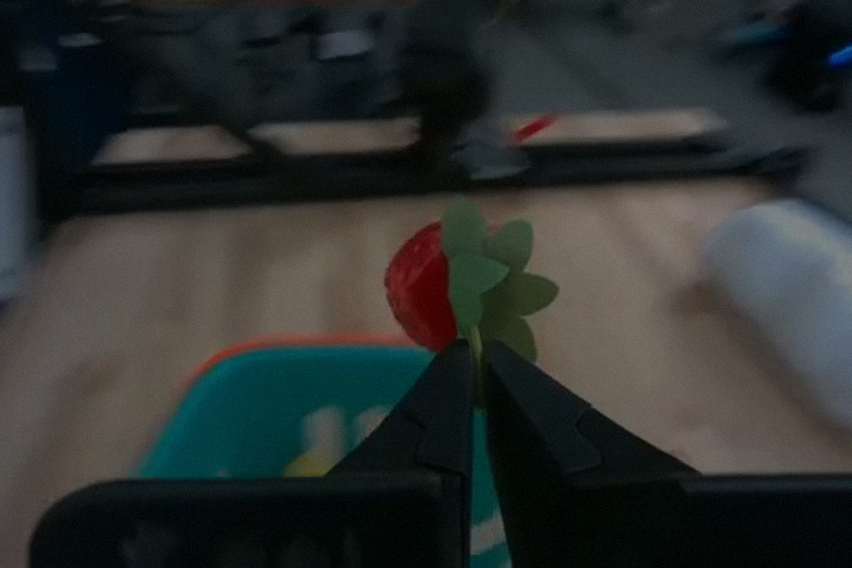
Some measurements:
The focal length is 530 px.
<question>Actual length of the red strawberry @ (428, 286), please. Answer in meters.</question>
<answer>It's about 0.028m long.</answer>
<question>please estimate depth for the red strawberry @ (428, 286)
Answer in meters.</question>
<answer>Its depth is about 0.128m.</answer>
